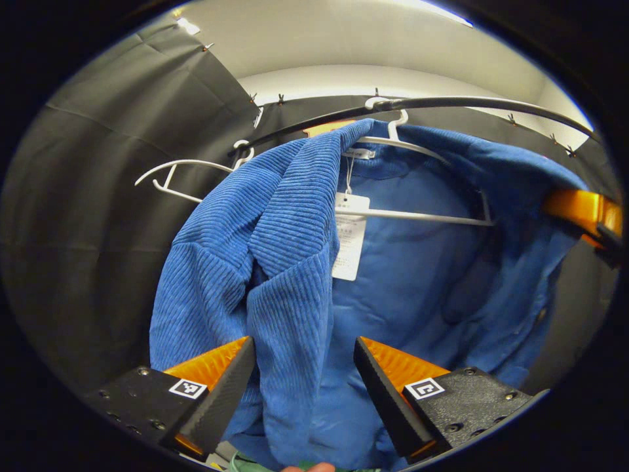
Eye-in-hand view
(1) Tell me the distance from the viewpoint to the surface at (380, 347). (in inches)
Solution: 4.7 in
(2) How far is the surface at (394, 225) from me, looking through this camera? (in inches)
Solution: 8.2 in
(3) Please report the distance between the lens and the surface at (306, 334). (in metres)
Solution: 0.122 m
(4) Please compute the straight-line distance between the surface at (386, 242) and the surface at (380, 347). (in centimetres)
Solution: 12.2 cm
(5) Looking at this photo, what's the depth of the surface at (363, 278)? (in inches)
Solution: 8.2 in
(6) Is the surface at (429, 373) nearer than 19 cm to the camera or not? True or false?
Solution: true
